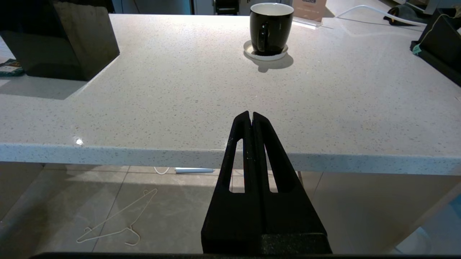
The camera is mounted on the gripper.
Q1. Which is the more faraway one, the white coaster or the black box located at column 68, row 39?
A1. Of the white coaster and the black box located at column 68, row 39, the one farther from the camera is the white coaster.

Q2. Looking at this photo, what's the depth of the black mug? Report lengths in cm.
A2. The black mug sits 46.8 cm from the camera.

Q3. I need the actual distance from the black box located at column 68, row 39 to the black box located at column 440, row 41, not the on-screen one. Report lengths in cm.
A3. The distance of the black box located at column 68, row 39 from the black box located at column 440, row 41 is about 72.7 cm.

